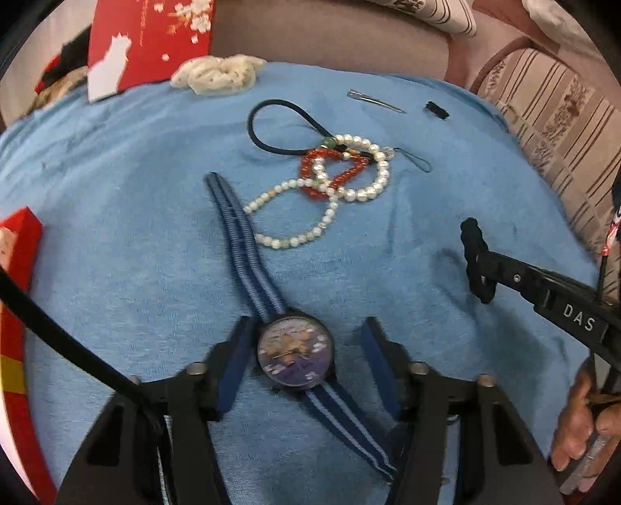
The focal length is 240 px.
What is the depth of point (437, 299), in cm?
14.3
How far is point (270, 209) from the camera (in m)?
0.157
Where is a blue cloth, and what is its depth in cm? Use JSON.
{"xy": [117, 241], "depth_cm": 12.5}
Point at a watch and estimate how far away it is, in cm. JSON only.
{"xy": [296, 357], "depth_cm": 10.1}
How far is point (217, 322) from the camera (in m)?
0.117
